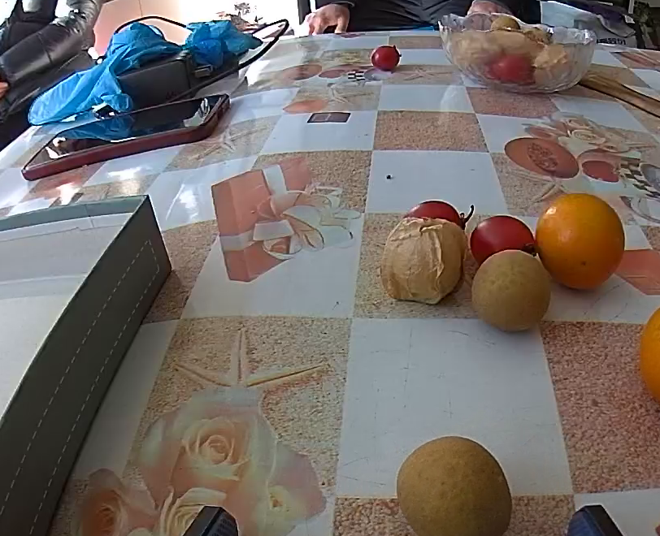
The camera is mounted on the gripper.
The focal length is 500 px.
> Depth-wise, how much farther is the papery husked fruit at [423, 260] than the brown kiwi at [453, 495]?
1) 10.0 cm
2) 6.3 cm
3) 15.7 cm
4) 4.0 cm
2
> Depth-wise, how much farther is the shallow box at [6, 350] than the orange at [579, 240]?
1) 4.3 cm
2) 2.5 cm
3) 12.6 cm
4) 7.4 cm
2
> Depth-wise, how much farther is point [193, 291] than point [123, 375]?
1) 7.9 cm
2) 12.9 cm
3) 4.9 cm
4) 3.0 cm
4
